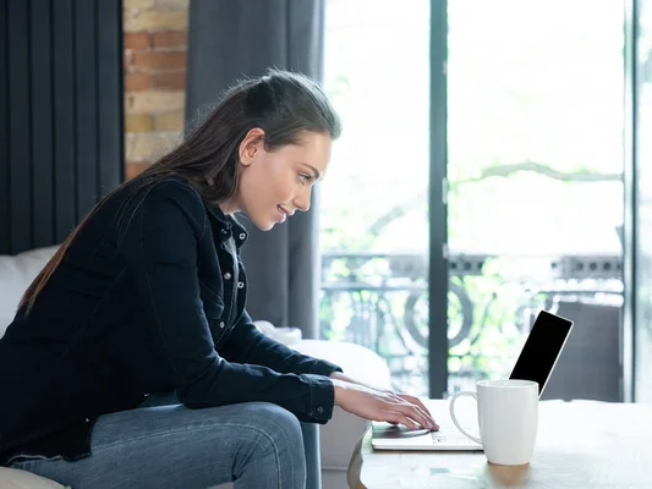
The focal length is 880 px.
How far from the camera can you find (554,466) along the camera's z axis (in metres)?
1.15

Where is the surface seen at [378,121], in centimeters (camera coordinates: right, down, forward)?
(22, -51, 365)

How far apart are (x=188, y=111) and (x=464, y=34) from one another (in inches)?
46.4

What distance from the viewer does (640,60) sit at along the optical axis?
10.8 feet

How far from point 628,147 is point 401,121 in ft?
2.94

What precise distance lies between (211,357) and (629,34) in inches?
106

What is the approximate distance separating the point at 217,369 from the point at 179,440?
11 centimetres

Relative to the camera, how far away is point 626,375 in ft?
11.4

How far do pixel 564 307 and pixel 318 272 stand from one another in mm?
1158

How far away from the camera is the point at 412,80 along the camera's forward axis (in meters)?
3.62

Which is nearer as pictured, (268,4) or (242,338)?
(242,338)

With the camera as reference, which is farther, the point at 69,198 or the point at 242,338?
the point at 69,198

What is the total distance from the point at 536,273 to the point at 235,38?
1648mm

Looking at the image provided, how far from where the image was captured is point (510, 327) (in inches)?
154

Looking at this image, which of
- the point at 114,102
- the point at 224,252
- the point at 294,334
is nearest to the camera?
the point at 224,252

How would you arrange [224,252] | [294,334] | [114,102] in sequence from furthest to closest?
[114,102], [294,334], [224,252]

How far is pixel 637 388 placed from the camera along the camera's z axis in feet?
11.0

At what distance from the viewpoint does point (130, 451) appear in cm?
123

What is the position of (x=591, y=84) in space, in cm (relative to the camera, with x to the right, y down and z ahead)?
(113, -68, 373)

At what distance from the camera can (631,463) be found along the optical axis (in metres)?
1.16

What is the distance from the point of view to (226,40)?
3273mm

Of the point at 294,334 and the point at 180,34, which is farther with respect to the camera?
the point at 180,34

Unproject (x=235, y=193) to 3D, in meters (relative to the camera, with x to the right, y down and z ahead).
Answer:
(-0.15, -0.09, 1.50)
